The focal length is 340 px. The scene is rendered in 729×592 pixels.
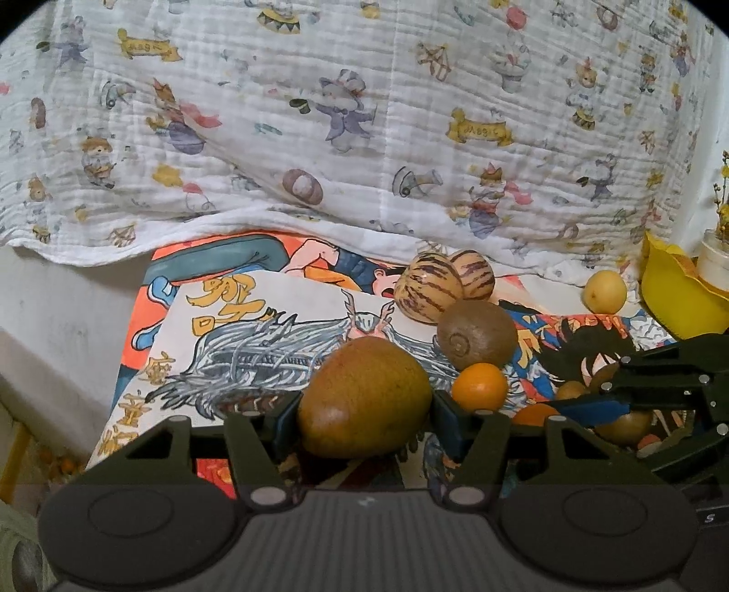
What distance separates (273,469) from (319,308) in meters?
0.180

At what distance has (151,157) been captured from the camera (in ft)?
0.784

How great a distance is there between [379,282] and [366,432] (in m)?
0.183

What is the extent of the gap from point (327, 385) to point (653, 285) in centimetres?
49.5

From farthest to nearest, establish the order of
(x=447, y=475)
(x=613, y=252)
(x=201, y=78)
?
1. (x=613, y=252)
2. (x=201, y=78)
3. (x=447, y=475)

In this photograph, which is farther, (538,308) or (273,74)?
(538,308)

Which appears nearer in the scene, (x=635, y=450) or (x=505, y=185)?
(x=635, y=450)

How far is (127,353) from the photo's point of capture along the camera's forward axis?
0.175 meters

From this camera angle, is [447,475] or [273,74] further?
[273,74]

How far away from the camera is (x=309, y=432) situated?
0.126 metres

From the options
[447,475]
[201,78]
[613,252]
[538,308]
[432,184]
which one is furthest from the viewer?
[613,252]

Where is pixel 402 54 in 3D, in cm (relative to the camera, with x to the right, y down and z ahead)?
(2.8, -21.3, 21.4)

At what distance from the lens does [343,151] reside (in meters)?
0.263

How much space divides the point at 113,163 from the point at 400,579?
35.2 centimetres

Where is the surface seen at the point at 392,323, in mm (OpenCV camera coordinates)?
(19, 6, 256)

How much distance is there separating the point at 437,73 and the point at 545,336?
0.829ft

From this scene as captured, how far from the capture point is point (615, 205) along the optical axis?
335 millimetres

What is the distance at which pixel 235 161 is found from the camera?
0.256 metres

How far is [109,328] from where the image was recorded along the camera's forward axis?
354 mm

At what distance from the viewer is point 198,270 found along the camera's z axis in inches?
9.30

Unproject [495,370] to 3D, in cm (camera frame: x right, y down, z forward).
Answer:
(7.5, 3.2, 18.6)

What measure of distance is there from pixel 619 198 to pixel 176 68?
51.0 centimetres

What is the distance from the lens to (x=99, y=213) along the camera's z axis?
0.244m
